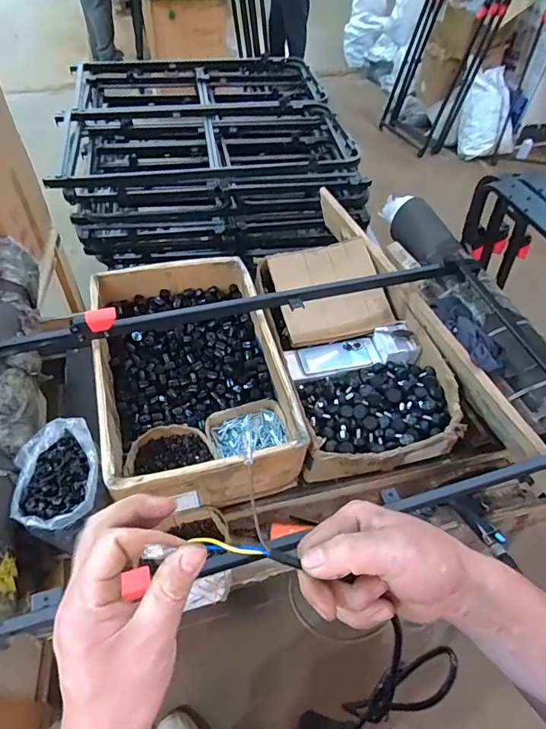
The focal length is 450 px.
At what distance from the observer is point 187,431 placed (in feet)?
2.912

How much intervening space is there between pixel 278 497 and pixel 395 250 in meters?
0.717

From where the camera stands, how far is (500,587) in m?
0.330

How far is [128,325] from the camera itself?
1.005 meters

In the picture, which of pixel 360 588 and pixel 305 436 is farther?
pixel 305 436

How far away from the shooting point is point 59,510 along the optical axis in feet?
2.290

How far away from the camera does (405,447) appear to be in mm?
811

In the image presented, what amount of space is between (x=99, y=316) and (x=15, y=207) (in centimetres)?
52.2

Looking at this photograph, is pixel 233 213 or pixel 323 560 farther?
pixel 233 213

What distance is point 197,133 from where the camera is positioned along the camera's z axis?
1.786 meters

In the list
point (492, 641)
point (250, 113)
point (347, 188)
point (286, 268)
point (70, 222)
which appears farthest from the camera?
point (250, 113)

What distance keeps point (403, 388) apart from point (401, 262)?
16.29 inches

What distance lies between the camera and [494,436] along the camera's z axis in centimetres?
97.1

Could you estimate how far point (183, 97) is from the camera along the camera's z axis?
2287 millimetres

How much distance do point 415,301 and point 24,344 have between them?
2.656ft

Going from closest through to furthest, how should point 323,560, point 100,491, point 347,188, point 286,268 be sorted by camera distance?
1. point 323,560
2. point 100,491
3. point 286,268
4. point 347,188

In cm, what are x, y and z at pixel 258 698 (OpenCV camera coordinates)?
(-4.0, 88.9, 120.5)

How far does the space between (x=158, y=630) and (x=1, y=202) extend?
3.582 feet

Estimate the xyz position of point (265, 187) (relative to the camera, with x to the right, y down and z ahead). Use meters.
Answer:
(-0.028, -0.628, 1.606)

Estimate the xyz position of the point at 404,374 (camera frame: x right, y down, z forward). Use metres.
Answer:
(0.281, 0.022, 0.969)

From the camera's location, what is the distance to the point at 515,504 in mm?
939

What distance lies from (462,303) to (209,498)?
0.696 meters

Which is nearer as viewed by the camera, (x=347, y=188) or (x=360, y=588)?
(x=360, y=588)
